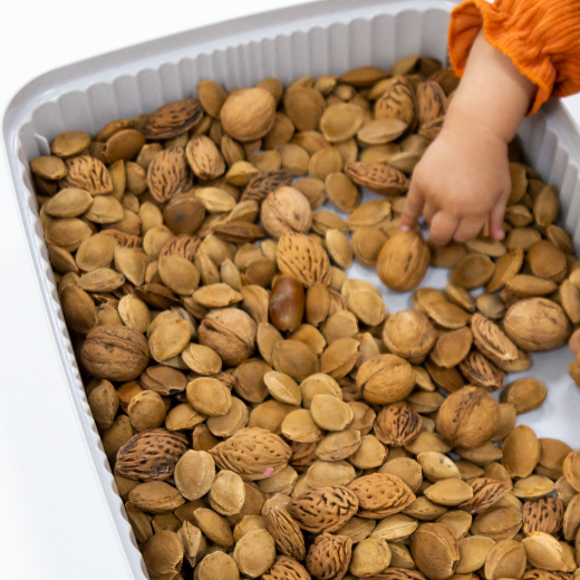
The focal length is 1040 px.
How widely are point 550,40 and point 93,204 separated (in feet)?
1.11

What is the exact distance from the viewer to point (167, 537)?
0.60 meters

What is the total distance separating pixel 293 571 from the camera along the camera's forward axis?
0.60 metres

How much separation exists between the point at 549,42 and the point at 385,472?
0.32 m

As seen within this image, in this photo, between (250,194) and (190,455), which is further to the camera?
(250,194)

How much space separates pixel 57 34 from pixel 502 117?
0.35 meters

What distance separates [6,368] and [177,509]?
0.14 m

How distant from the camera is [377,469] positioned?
66 cm

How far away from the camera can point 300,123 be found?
2.65 feet

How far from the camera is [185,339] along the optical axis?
698 millimetres

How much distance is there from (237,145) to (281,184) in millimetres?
45

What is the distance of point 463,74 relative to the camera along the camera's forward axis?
0.75 m

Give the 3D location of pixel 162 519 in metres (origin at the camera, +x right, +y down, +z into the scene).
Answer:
(-0.07, 0.13, 0.63)

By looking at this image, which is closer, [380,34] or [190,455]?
[190,455]

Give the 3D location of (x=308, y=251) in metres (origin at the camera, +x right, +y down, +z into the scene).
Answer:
(0.01, -0.03, 0.74)

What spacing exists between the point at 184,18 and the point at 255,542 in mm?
422

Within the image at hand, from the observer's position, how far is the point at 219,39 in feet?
2.52

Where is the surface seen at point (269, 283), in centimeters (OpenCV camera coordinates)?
(-1, 0, 74)

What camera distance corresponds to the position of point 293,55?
2.60 ft

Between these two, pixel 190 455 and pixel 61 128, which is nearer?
pixel 190 455

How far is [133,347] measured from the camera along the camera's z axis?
0.68m
